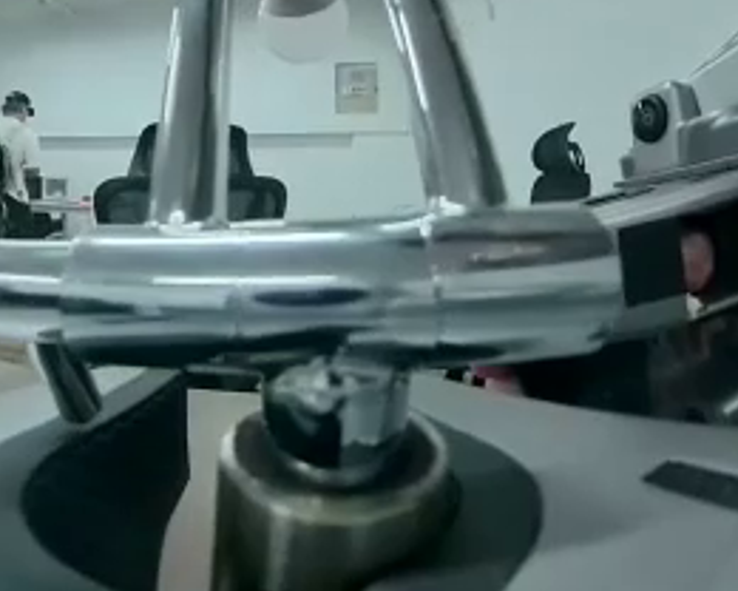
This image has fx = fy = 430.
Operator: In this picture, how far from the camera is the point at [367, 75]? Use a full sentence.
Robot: The depth of the point at [367, 75] is 4.19 meters.
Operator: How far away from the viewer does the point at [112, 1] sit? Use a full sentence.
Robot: The point at [112, 1] lies at roughly 3.25 meters from the camera.
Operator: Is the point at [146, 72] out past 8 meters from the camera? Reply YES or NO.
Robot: NO
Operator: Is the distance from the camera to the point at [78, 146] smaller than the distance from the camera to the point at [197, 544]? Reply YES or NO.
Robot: NO
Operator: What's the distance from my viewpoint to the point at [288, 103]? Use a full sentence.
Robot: In this image, the depth of the point at [288, 103] is roughly 4.08 meters.
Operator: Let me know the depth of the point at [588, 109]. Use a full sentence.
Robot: Seen from the camera, the point at [588, 109] lies at a depth of 1.96 meters.
